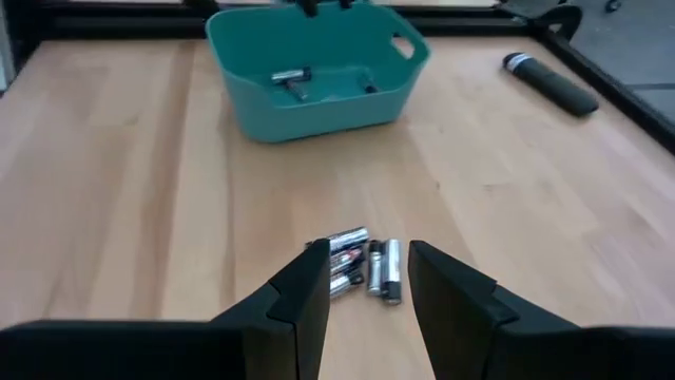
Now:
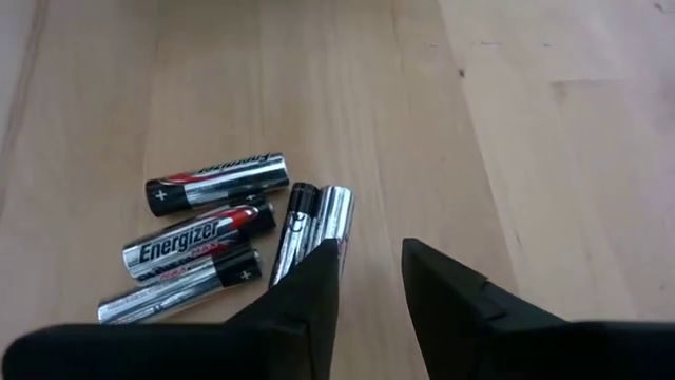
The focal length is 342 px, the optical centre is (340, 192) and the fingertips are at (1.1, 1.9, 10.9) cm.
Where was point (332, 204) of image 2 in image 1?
[391, 247]
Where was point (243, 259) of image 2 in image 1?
[356, 273]
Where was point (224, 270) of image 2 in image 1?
[350, 278]
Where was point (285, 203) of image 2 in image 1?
[368, 249]
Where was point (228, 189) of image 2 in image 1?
[342, 243]
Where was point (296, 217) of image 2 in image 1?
[375, 255]
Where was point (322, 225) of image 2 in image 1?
[388, 256]
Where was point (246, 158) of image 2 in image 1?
[347, 230]
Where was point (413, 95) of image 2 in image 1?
[416, 198]
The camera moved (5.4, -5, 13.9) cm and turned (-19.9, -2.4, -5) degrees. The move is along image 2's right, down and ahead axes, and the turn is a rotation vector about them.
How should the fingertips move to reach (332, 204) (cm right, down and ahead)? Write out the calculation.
Same point in image 1: (391, 247)
Lens distortion: small
Corrected for the turn = (391, 247) rotated by (19.9, 2.4, 5) degrees = (406, 132)
Parallax in x = 406 - 332 = 74 px
Pixels from centre = 406 - 340 = 66 px
Depth = (focal length · move right - pixels from centre · move ahead) / parallax = (342 · 5.4 - 66 · 13.9) / 74 = (1846.8 - 917.4) / 74 = 929.4 / 74 = 12.6 cm
Right of the camera = (x - centre x) · depth / focal length = (332 - 340) · 12.6 / 342 = -0.3 cm
Down from the camera = (y - centre y) · depth / focal length = (204 - 192) · 12.6 / 342 = 0.4 cm
Offset = (right, down, depth) - fingertips = (-0.3, 0.4, 12.6) - (1.1, 1.9, 10.9) = (-1.4, -1.5, 1.7) cm
If I closed now, would that point be between the fingertips? no
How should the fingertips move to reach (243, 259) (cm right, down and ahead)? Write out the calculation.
Same point in image 1: (356, 273)
Lens distortion: small
Corrected for the turn = (356, 273) rotated by (19.9, 2.4, 5) degrees = (368, 154)
Parallax in x = 368 - 243 = 125 px
Pixels from centre = 368 - 340 = 28 px
Depth = (focal length · move right - pixels from centre · move ahead) / parallax = (342 · 5.4 - 28 · 13.9) / 125 = (1846.8 - 389.2) / 125 = 1457.6 / 125 = 11.7 cm
Right of the camera = (x - centre x) · depth / focal length = (243 - 340) · 11.7 / 342 = -3.3 cm
Down from the camera = (y - centre y) · depth / focal length = (259 - 192) · 11.7 / 342 = 2.3 cm
Offset = (right, down, depth) - fingertips = (-3.3, 2.3, 11.7) - (1.1, 1.9, 10.9) = (-4.4, 0.4, 0.8) cm
If I closed now, would that point be between the fingertips? maybe
